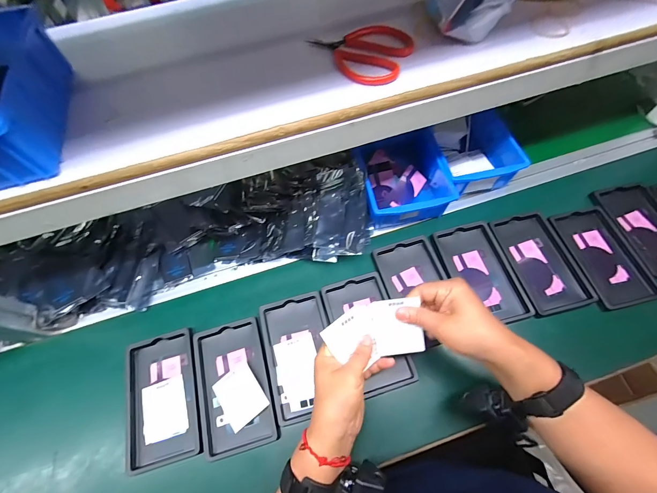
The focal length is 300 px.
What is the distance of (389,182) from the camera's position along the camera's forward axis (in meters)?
0.513

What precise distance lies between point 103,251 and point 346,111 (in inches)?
17.12

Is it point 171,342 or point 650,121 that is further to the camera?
point 650,121

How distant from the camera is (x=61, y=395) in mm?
429

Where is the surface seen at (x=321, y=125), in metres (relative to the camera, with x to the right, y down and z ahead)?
(-0.007, -0.129, 0.318)

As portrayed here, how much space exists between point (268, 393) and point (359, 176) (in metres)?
0.349

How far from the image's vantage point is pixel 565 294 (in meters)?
0.444

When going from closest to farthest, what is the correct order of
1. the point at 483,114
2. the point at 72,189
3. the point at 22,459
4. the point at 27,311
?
1. the point at 72,189
2. the point at 22,459
3. the point at 27,311
4. the point at 483,114

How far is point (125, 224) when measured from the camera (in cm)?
48.7

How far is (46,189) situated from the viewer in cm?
28.7

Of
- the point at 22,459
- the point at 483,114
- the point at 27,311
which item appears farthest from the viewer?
the point at 483,114

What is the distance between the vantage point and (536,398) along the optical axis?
29.7 centimetres

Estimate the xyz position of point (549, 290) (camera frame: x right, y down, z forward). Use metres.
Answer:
(0.334, 0.066, 0.450)

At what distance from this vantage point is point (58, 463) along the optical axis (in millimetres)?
378

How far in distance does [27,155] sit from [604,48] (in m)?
0.616

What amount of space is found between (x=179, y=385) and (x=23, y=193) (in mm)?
286

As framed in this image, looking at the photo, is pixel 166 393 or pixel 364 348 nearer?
pixel 364 348

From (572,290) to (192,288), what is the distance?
582 mm

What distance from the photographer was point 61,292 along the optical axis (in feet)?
1.469

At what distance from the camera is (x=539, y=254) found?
0.471 meters

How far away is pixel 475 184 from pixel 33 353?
0.749m

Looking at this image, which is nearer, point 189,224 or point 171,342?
point 171,342

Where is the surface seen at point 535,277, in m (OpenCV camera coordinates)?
(0.317, 0.047, 0.457)
